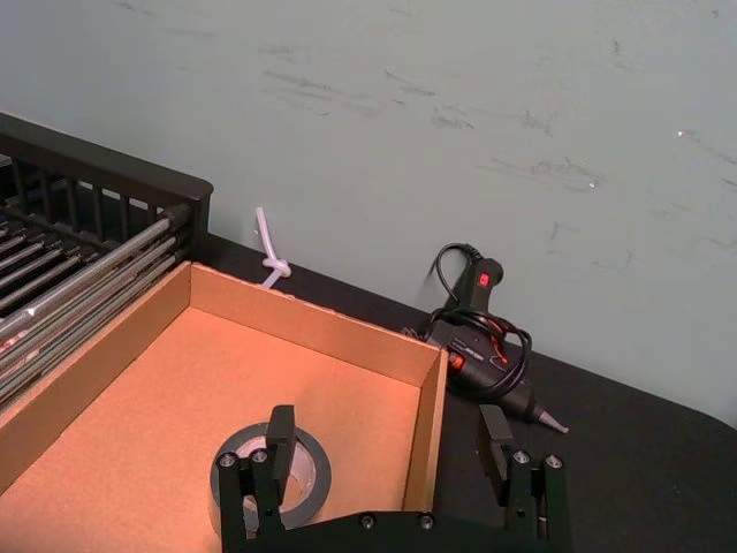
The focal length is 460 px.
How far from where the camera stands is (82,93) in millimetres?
413

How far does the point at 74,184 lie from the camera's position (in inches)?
13.16

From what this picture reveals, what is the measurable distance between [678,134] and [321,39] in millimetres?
262

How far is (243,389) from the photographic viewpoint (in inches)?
11.57

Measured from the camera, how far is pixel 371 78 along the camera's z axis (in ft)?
1.118

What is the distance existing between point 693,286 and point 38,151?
1.652 ft

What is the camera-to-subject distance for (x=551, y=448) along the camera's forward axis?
317 mm

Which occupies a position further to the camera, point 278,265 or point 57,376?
point 278,265

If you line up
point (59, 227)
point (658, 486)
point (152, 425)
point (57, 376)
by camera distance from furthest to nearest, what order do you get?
point (59, 227), point (658, 486), point (152, 425), point (57, 376)

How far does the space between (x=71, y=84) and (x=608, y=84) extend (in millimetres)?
451

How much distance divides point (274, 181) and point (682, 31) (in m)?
0.313

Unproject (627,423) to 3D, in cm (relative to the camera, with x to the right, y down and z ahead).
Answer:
(20.3, 11.2, 35.8)

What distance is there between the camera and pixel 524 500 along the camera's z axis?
0.143 meters

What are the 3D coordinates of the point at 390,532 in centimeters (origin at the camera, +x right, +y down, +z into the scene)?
(0.5, 6.4, 11.6)

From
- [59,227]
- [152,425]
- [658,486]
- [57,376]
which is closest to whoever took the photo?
[57,376]

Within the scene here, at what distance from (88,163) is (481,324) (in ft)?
0.995

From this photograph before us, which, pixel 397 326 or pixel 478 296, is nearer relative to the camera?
pixel 478 296

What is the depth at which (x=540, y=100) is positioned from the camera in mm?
320

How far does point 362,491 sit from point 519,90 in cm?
28.5

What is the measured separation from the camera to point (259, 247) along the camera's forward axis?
0.439m

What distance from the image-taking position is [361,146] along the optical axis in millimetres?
368

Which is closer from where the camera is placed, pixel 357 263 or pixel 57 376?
pixel 57 376

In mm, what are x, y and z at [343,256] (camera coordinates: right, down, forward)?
(-26, -25, 421)
